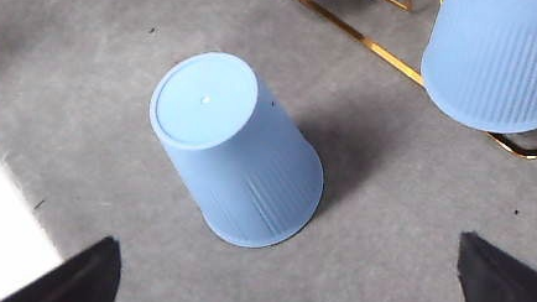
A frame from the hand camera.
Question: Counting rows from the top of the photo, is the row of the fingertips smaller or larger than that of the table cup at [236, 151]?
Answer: larger

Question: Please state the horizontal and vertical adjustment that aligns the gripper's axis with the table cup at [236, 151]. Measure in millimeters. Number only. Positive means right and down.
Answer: -25, 37

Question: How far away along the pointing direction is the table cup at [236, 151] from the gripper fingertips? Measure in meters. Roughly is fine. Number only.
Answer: 0.14

